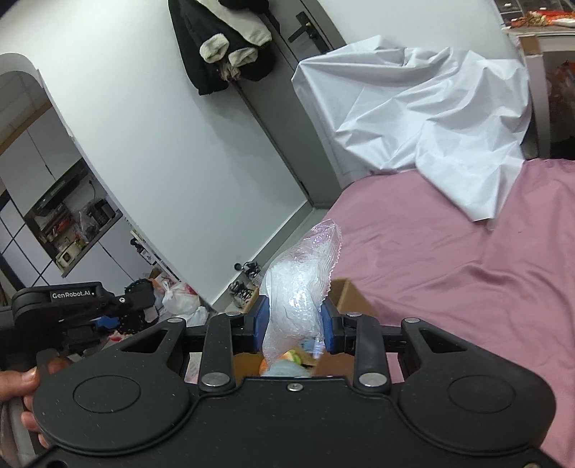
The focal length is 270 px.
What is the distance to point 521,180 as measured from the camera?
1.009 ft

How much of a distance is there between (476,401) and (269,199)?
1565 millimetres

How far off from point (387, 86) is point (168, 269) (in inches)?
56.73

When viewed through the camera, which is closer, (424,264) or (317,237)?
(317,237)

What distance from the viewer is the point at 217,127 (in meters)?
1.334

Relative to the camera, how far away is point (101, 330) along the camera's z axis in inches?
7.40

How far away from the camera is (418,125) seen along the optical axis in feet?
1.846

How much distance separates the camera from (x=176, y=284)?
1.395 metres

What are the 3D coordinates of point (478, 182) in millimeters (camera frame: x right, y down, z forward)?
(307, -92, 365)

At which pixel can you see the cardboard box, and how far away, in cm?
(349, 299), 26.7 cm

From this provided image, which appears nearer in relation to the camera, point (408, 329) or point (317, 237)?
point (408, 329)

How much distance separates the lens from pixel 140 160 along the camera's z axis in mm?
1097

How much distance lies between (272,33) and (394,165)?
917 millimetres

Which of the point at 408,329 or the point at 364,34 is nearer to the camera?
the point at 408,329

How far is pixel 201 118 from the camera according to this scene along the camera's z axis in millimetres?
1265

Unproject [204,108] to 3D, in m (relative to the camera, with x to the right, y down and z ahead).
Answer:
(-0.487, -0.692, 1.267)

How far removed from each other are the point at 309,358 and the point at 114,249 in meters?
2.303

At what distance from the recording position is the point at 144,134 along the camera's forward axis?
108.5 cm

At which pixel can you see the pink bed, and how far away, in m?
(449, 288), 0.286 m
